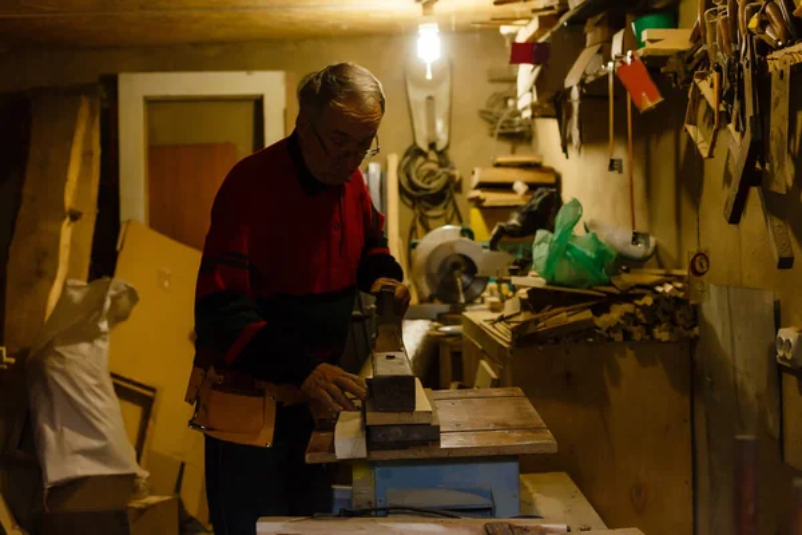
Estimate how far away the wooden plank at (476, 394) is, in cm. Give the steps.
Opposite edges: (431, 395), (523, 391)
Actual size ≈ 22.8 cm
Apparent size = sqrt((523 - 431)^2 + (395 - 391)^2) = 92 px
Focal length ≈ 840 px
Distance from the camera = focal length * actual size / apparent size = 840 * 22.8 / 92 = 208.2 cm
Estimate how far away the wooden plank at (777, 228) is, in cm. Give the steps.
Opposite edges: (761, 186), (783, 269)
Actual size ≈ 21.2 cm
Apparent size = sqrt((783 - 761)^2 + (269 - 186)^2) = 86 px
Distance from the camera = focal length * actual size / apparent size = 840 * 21.2 / 86 = 207.1 cm
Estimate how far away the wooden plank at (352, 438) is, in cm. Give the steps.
Opposite edges: (347, 410), (350, 459)
Actual size ≈ 9.4 cm
Apparent size = sqrt((350 - 347)^2 + (459 - 410)^2) = 49 px
Distance from the camera = focal length * actual size / apparent size = 840 * 9.4 / 49 = 161.1 cm
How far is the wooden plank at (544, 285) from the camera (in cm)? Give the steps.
Opposite edges: (510, 282), (606, 294)
Actual size ≈ 33.7 cm
Apparent size = sqrt((606 - 510)^2 + (294 - 282)^2) = 97 px
Distance from the camera = focal length * actual size / apparent size = 840 * 33.7 / 97 = 291.8 cm
